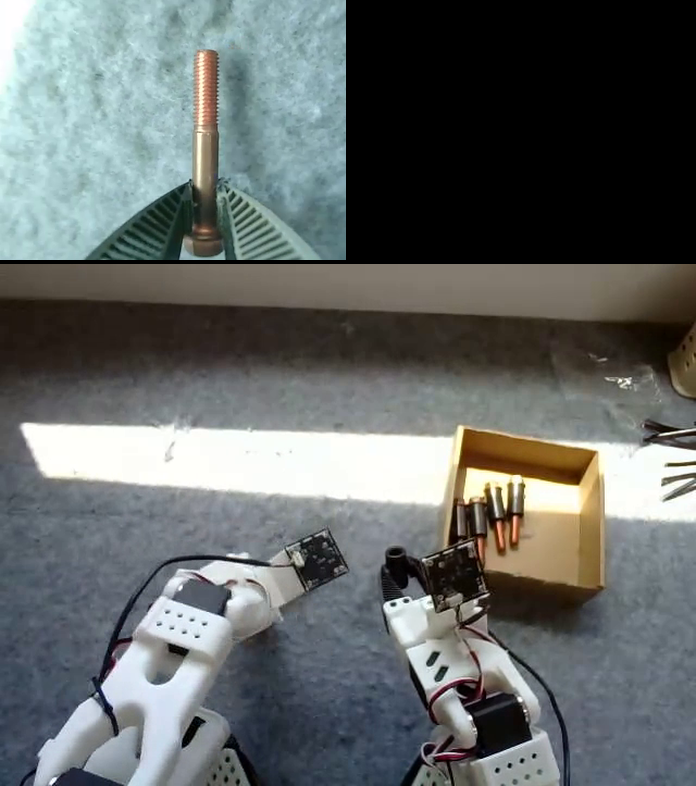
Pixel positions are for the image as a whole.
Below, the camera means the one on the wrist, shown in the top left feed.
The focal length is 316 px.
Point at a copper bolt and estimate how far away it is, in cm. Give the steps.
Pixel: (205, 147)
Opposite edges: (203, 50), (203, 256)
Span in the image = 256 - 50 = 206 px
Physical span: about 7.6 cm
Depth = focal length * physical span / span in the image = 316 * 7.6 / 206 = 11.7 cm
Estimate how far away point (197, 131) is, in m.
0.12
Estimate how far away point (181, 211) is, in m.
0.11
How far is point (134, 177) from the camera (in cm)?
14.7
